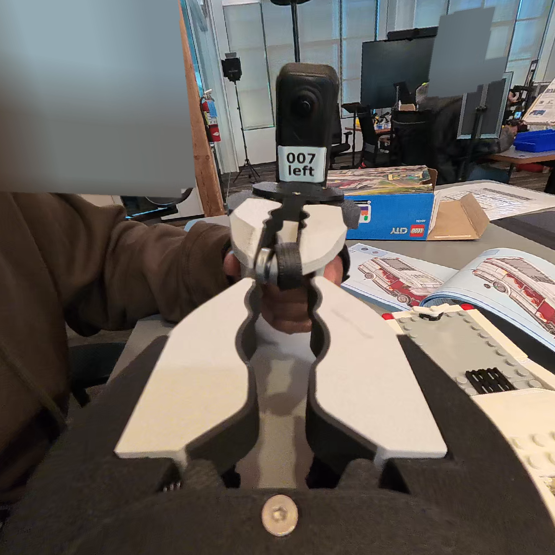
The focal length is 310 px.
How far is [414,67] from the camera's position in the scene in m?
5.14

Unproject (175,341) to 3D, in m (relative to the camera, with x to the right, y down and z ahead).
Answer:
(-0.030, 0.019, 0.091)

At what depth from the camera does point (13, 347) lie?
0.780 feet

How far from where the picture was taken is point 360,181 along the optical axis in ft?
1.84

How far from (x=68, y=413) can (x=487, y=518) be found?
0.35m

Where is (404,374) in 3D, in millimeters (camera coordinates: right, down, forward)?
(33, 26, 78)

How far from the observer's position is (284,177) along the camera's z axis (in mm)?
276

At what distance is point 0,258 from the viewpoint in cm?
25.6

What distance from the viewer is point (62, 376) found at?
11.04 inches

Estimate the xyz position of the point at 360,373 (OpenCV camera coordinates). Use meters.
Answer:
(0.022, 0.025, 0.078)

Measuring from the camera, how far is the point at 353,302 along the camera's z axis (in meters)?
0.11

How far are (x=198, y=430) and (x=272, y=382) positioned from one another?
21.0 cm

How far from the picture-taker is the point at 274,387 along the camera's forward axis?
0.854ft

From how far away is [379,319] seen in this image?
99mm

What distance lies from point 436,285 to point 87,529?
1.270 feet

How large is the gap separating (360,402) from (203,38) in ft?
21.38

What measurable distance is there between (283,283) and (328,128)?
0.511 ft

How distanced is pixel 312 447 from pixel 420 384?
0.03 meters
